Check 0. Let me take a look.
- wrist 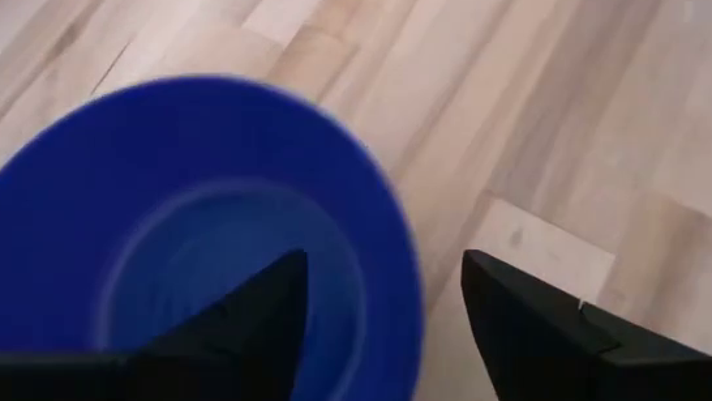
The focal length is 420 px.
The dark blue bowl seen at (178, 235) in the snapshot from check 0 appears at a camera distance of 0.132 m.
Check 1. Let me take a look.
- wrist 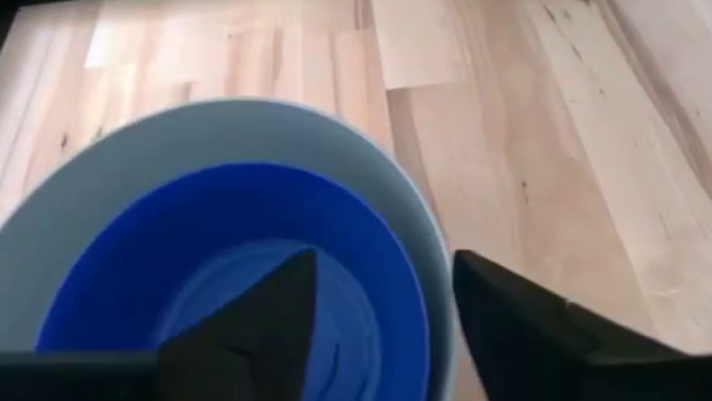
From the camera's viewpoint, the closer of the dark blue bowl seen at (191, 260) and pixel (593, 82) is the dark blue bowl seen at (191, 260).
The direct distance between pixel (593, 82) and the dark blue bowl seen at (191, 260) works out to 0.225 m.
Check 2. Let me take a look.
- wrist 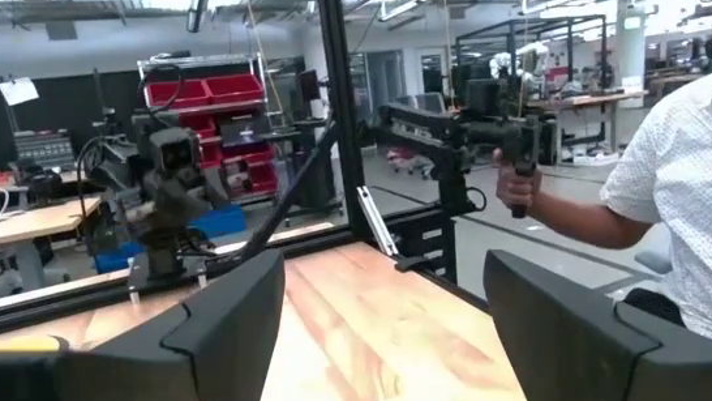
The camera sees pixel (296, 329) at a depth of 0.543 m.
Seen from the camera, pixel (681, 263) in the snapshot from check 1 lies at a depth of 0.182 m.
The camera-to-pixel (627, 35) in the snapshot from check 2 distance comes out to 5.179 m.
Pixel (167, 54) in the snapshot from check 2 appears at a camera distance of 5.157 m.
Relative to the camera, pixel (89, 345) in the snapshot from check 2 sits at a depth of 0.559 m.
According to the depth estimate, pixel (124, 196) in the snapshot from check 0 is 0.120 m from the camera.
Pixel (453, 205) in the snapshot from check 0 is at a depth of 0.147 m.
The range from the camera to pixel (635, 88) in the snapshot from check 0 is 0.157 m.
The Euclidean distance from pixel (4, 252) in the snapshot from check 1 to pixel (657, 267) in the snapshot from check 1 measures 0.256 m.
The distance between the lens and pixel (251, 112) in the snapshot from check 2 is 5.193 m.
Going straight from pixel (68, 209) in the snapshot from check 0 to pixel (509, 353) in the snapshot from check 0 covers 0.116 m.
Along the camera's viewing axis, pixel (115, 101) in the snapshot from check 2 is 4.760 m out.
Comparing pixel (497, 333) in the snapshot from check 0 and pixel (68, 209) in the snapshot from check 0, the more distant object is pixel (68, 209) in the snapshot from check 0.
